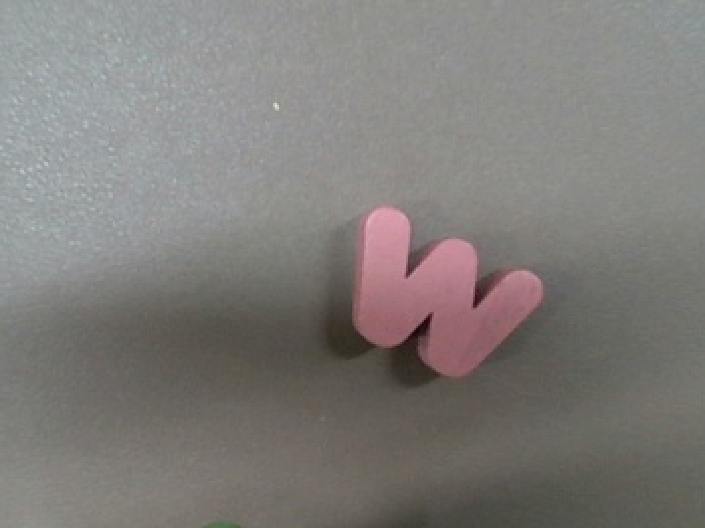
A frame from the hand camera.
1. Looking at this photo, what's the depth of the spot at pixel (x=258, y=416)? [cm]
Roughly 14.6 centimetres.
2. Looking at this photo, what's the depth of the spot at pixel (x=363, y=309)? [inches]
Roughly 5.6 inches.
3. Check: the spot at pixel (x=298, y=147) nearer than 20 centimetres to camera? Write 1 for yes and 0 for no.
1
